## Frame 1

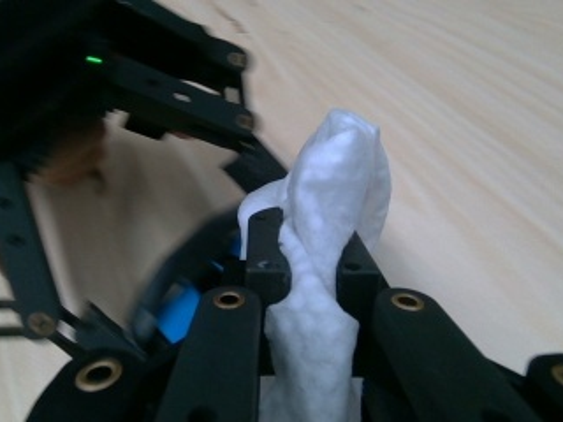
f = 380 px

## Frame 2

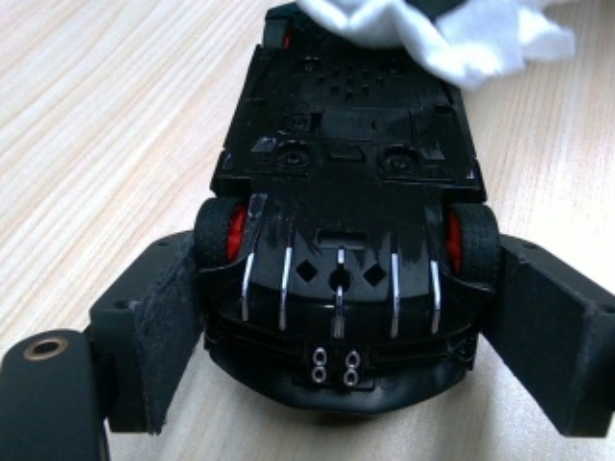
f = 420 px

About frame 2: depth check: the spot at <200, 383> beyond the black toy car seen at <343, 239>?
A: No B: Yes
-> B
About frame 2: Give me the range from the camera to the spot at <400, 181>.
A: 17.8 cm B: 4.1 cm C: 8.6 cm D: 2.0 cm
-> C
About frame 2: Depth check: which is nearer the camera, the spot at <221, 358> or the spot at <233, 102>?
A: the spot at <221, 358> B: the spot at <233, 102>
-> A
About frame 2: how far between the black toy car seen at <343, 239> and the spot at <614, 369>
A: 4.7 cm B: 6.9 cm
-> A
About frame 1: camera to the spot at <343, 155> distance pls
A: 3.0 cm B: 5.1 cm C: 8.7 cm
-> C
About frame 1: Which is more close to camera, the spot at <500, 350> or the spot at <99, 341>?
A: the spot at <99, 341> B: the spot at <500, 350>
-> A
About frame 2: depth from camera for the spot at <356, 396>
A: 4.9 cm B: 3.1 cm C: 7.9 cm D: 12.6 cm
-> C
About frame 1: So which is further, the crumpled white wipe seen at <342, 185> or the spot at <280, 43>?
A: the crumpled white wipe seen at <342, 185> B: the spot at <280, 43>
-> B
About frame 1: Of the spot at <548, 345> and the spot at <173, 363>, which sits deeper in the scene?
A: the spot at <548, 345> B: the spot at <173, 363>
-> A
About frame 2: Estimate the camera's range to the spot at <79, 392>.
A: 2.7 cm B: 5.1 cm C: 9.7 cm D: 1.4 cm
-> B
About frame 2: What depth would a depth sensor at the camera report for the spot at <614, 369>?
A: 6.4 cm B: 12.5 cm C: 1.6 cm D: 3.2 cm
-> A
